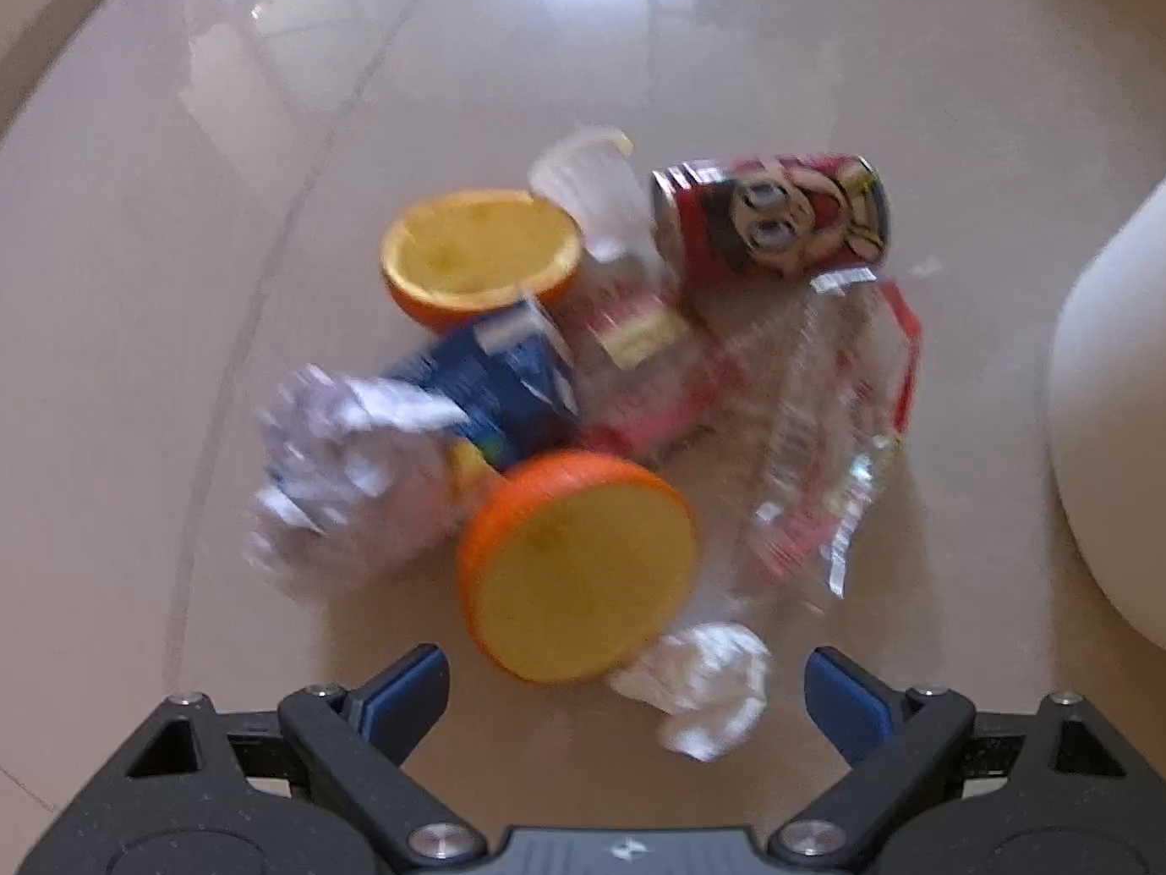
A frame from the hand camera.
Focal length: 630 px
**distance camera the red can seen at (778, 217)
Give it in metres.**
It's about 0.211 metres away.

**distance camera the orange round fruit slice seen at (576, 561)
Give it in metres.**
It's about 0.183 metres away.

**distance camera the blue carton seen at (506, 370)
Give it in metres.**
It's about 0.195 metres away.

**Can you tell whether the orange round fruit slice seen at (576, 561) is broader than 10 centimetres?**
Nope

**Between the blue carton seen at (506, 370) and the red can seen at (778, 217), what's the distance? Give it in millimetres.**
Just about 115 millimetres.

